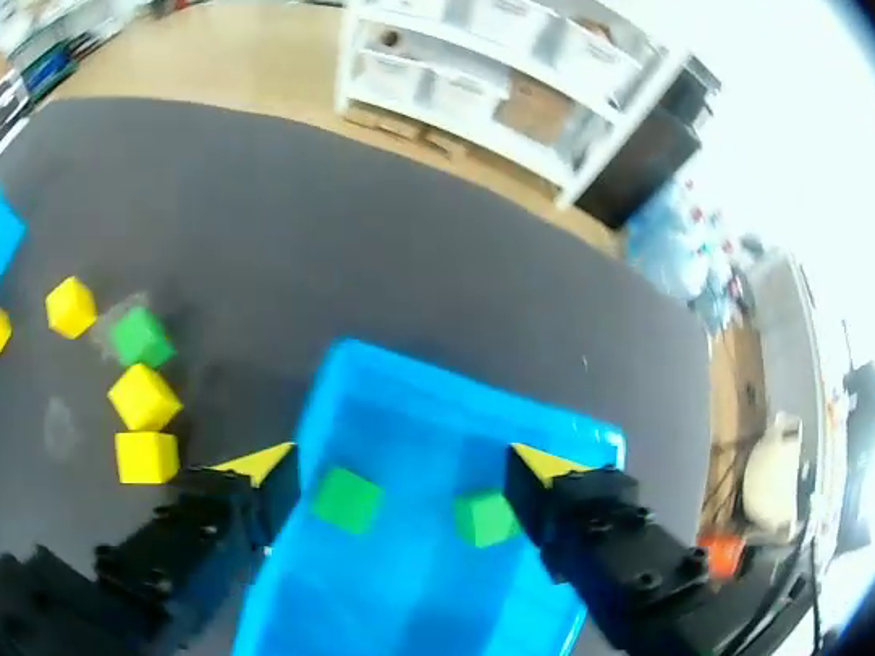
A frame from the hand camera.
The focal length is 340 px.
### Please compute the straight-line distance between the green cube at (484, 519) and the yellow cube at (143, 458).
20.1 cm

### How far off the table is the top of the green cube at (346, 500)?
3.0 cm

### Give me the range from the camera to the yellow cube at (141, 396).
15.0 cm

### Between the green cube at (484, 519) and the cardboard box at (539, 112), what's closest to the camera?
The green cube

